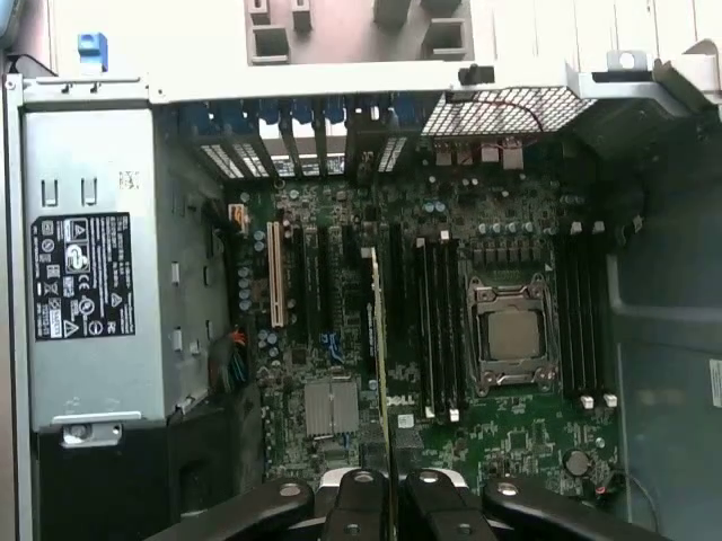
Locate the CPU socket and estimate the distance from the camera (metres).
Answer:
(513, 331), 0.380 metres

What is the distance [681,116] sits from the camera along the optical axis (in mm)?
261

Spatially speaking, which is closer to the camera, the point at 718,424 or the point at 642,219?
the point at 718,424

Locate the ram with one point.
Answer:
[378,339]

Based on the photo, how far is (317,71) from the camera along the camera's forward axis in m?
0.233

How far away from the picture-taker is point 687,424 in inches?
12.32

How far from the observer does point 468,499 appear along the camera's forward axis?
109 mm

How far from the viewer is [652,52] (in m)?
0.421

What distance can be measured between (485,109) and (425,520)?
10.59 inches

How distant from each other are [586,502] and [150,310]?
39.5 centimetres

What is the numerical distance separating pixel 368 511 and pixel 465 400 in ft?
0.984

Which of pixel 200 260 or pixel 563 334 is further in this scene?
pixel 563 334

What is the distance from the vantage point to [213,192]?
344 mm

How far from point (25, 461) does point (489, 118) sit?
0.349 metres

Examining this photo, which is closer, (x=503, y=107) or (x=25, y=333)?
(x=25, y=333)

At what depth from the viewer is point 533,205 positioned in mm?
392

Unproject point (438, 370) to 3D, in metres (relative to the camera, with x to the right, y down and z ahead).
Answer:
(0.067, 0.079, 0.380)

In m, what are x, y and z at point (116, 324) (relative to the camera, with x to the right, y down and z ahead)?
(-0.125, 0.024, 0.229)

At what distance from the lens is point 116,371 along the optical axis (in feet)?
0.750
